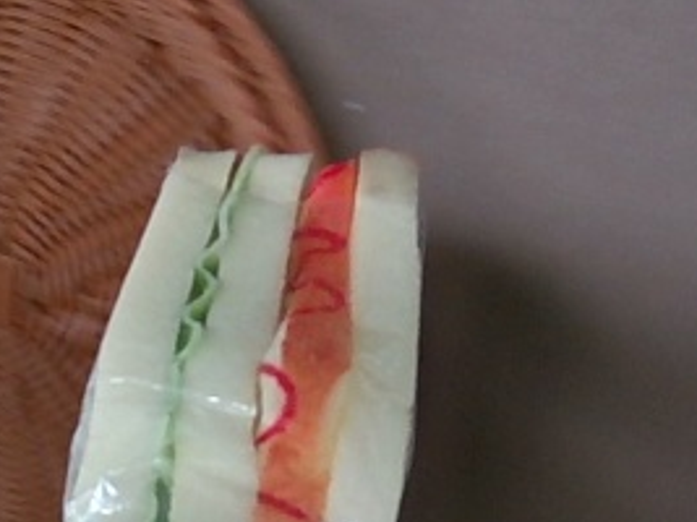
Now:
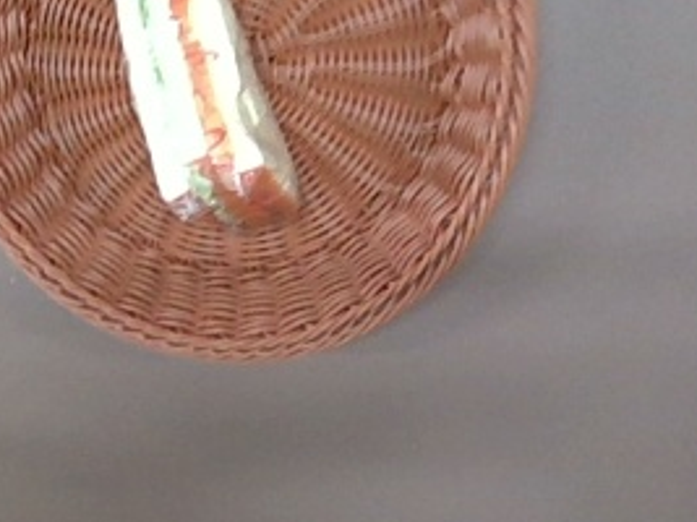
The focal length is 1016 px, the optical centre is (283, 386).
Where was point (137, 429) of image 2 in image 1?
out of view
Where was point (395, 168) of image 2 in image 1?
hidden
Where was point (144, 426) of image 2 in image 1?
out of view
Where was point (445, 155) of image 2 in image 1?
out of view
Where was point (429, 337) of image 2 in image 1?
out of view
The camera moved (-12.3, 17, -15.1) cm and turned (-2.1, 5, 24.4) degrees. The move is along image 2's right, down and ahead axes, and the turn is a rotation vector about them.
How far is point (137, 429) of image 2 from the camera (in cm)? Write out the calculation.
Match in image 1: out of view, so can't triangulate
Depth ≈ 61.2 cm
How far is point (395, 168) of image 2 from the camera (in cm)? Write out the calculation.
Match in image 1: hidden, so can't triangulate
Depth ≈ 53.4 cm
